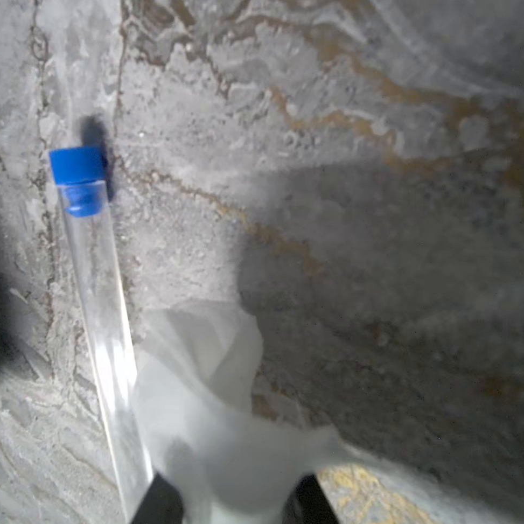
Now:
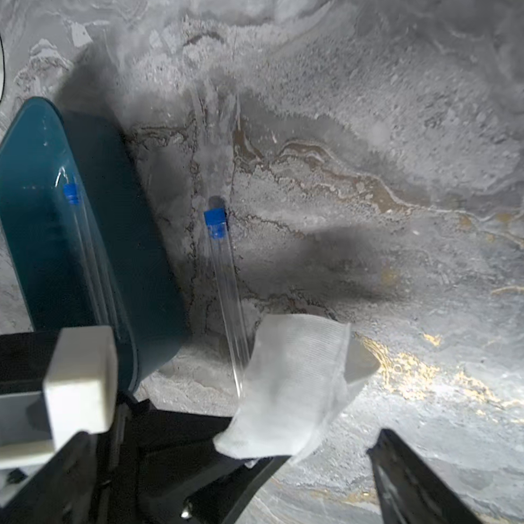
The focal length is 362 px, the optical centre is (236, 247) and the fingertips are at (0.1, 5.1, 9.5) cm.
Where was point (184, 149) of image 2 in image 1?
out of view
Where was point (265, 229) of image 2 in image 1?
[190, 209]
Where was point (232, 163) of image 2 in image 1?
[120, 38]
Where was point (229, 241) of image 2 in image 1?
[112, 224]
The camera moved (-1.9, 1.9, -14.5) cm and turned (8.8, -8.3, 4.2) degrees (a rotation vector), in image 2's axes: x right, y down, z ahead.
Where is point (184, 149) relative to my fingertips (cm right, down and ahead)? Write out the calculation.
Same point in image 1: out of view, so can't triangulate
Estimated depth ≈ 28.8 cm
Right of the camera ≈ -4.1 cm
Down from the camera ≈ -7.3 cm
From the fingertips = (right, down, depth) - fingertips = (-4.1, -7.3, 28.8) - (0.1, 5.1, 9.5) = (-4.2, -12.4, 19.3) cm
Would closing now pinch that exact spot? no
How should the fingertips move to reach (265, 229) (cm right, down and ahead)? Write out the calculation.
Same point in image 1: (190, 209)
Lens distortion: small
Corrected for the turn = (190, 209) rotated by (-8.8, 8.3, -4.2) degrees = (242, 266)
Parallax in y = 266 - 229 = 37 px
Pixels from centre = 266 - 247 = 19 px
Depth = (focal length · move down - pixels from centre · move ahead) / parallax = (362 · 1.9 - 19 · (-14.5)) / 37 = (687.8 - (-275.5)) / 37 = 963.3 / 37 = 26.0 cm
Right of the camera = (x - centre x) · depth / focal length = (265 - 236) · 26.0 / 362 = 2.1 cm
Down from the camera = (y - centre y) · depth / focal length = (229 - 247) · 26.0 / 362 = -1.3 cm
From the fingertips = (right, down, depth) - fingertips = (2.1, -1.3, 26.0) - (0.1, 5.1, 9.5) = (2.0, -6.4, 16.5) cm
Would closing now pinch that exact spot? no
